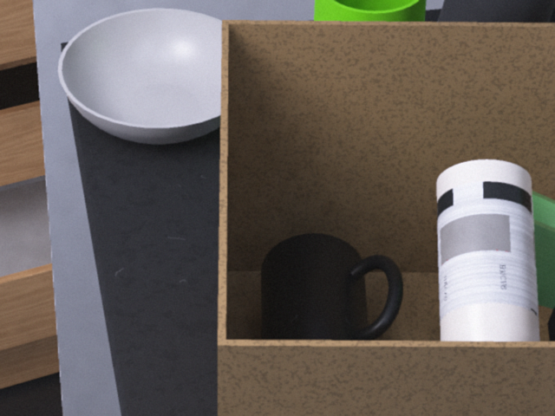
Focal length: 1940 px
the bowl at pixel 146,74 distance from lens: 1.57 metres
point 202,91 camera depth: 1.56 metres
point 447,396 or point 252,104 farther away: Point 252,104
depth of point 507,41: 1.27 metres
